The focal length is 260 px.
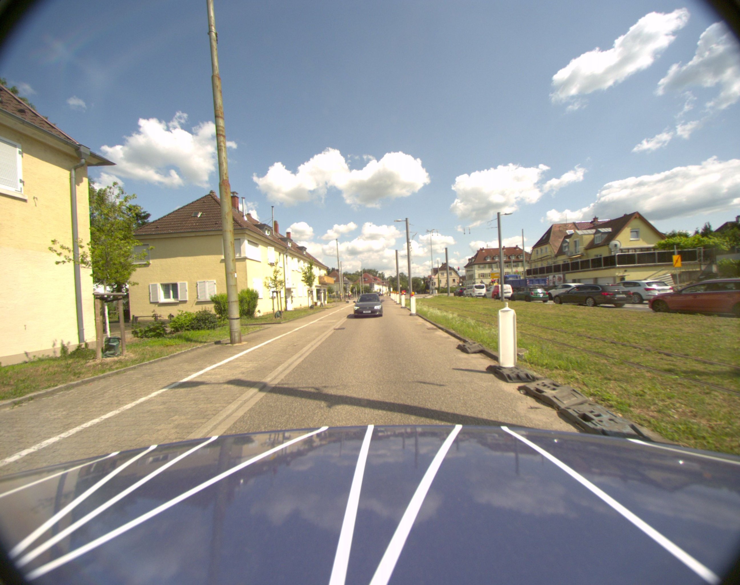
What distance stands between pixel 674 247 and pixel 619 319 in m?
27.3

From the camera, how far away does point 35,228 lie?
7183mm

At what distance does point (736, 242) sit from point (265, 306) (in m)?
45.9

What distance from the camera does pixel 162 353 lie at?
792 centimetres

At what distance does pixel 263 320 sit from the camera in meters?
16.9

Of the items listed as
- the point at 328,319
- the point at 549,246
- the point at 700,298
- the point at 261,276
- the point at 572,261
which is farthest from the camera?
the point at 549,246

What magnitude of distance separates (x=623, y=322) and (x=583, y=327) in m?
2.45

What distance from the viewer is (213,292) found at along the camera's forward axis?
731 inches

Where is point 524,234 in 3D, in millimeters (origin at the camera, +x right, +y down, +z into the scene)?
(26426, -10397, 44864)

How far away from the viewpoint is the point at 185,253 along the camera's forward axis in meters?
18.6

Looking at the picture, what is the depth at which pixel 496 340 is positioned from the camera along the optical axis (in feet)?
26.0

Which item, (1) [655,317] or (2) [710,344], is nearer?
(2) [710,344]

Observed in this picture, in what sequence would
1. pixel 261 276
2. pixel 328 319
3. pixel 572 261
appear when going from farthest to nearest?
pixel 572 261 > pixel 261 276 > pixel 328 319

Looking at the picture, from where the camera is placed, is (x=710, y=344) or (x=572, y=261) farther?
(x=572, y=261)

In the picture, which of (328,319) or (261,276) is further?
(261,276)

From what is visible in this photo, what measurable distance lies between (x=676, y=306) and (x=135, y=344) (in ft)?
72.3

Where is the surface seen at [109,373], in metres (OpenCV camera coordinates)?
(-5.88, 1.75, 5.82)

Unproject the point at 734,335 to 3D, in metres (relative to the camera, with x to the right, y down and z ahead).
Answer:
(10.61, 1.16, 7.59)

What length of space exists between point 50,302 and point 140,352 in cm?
255

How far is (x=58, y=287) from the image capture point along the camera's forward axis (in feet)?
25.2

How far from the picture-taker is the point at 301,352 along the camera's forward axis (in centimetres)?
751

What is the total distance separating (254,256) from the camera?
19980 millimetres

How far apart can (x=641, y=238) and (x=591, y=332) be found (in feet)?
121
